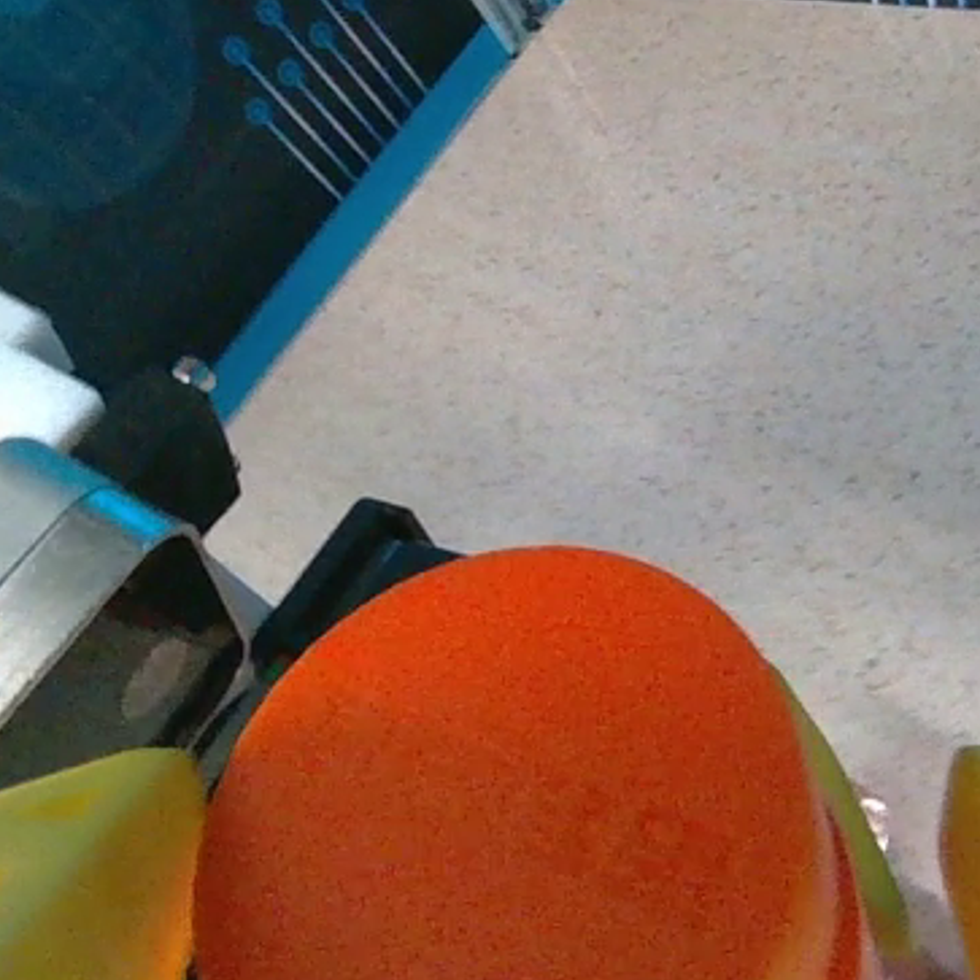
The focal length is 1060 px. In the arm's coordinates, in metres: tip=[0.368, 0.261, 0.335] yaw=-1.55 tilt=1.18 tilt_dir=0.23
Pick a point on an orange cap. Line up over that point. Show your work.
Orange cap: pixel (519, 816)
Spot straight below the gripper: (573, 802)
Gap right in the image: about 0.004 m
Gap up in the image: about -0.006 m
Image right, in the arm's axes = (cos(yaw), sin(yaw)) = (cos(-1.55), sin(-1.55)) = (0.021, -1.000)
Image up, in the arm's axes = (-sin(yaw), cos(yaw)) = (1.000, 0.021)
Move = gap right * image right + gap up * image up = 0.004 * (0.021, -1.000) + (-0.006) * (1.000, 0.021) = (-0.006, -0.004) m
New position = tip + move = (0.368, 0.261) + (-0.006, -0.004) = (0.362, 0.257) m
Distance to move = sqrt((-0.006)^2 + (-0.004)^2) = 0.007 m
Lined up to begin with (within 0.02 m)? 0.007 < 0.02, so yes
